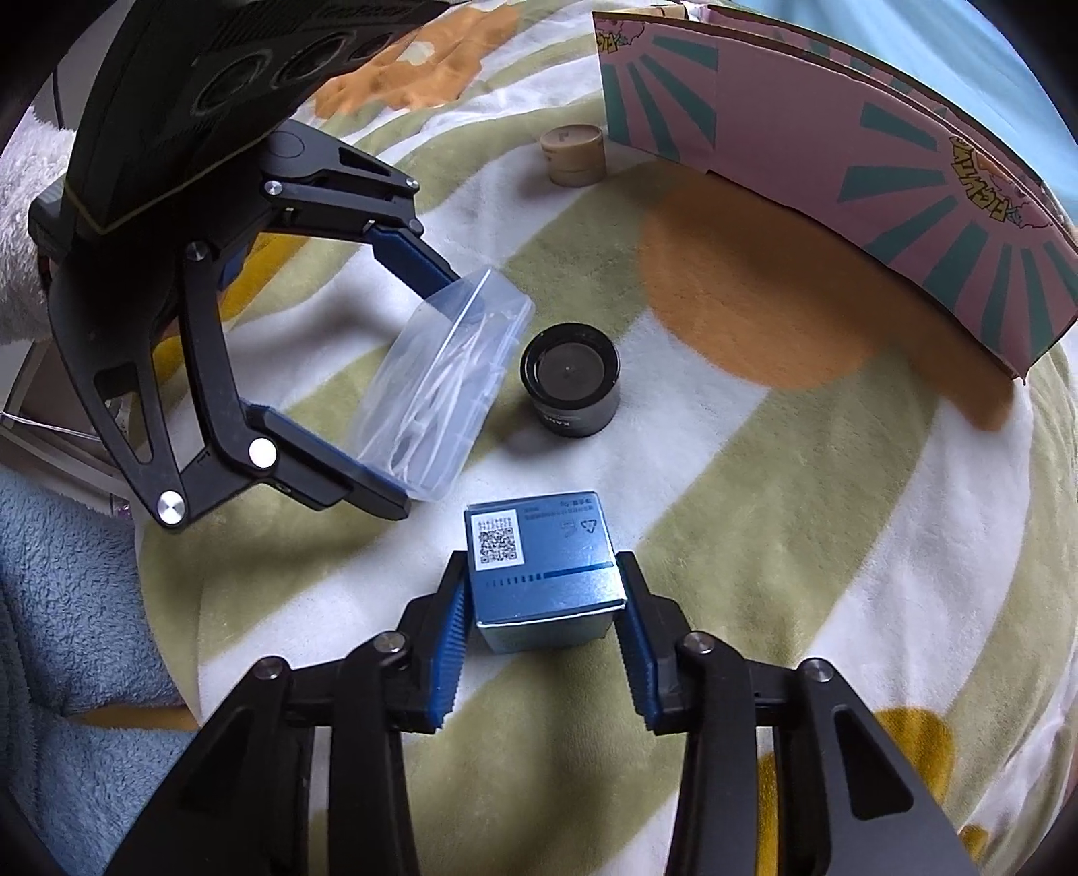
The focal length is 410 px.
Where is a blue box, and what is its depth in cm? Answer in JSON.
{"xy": [544, 576], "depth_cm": 9.6}
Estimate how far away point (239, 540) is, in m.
0.13
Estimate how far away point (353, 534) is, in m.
0.14
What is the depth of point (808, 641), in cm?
10.6
